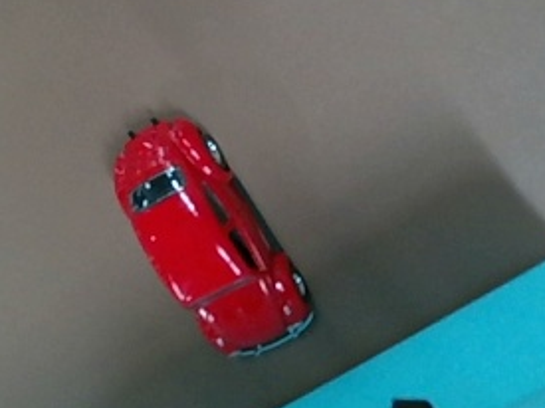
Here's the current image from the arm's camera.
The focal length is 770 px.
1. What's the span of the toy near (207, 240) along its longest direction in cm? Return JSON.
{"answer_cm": 10.6}
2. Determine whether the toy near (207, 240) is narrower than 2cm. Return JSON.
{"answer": false}
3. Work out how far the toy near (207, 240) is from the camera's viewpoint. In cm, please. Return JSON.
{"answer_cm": 30.6}
